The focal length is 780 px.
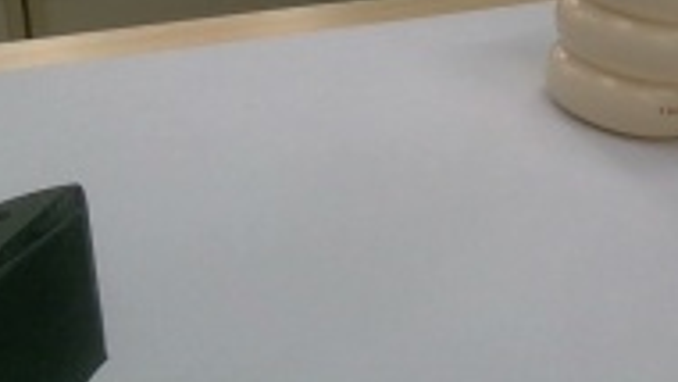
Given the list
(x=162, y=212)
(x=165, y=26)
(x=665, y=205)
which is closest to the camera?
(x=162, y=212)

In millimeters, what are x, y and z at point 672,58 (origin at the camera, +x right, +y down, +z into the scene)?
(167, -66, 375)

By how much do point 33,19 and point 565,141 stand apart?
1.320 metres

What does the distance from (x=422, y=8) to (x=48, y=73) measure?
32.3 cm

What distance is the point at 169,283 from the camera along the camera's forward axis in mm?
279

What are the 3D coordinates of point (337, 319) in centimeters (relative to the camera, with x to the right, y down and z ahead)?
(0.0, 4.4, 26.8)

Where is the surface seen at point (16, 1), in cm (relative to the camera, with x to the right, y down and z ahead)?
(-59.0, -34.9, 144.6)

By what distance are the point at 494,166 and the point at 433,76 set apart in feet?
0.357

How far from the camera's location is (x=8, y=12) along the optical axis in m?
1.449

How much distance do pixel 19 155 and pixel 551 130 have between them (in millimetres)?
261

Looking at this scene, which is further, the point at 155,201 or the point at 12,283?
the point at 155,201

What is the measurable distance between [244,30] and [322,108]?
0.174 m

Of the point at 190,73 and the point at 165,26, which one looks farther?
the point at 165,26

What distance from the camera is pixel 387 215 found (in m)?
0.325

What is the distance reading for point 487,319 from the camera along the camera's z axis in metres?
0.272

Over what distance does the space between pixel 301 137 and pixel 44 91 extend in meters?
0.138

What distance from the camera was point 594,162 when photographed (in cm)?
38.0

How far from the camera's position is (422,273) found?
293mm

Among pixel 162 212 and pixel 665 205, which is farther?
pixel 665 205

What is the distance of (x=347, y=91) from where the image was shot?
17.01 inches

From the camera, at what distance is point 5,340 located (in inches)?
2.86

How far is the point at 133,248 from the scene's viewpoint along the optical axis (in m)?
0.296

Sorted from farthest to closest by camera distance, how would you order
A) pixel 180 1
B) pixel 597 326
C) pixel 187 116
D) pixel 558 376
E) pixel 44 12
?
1. pixel 180 1
2. pixel 44 12
3. pixel 187 116
4. pixel 597 326
5. pixel 558 376
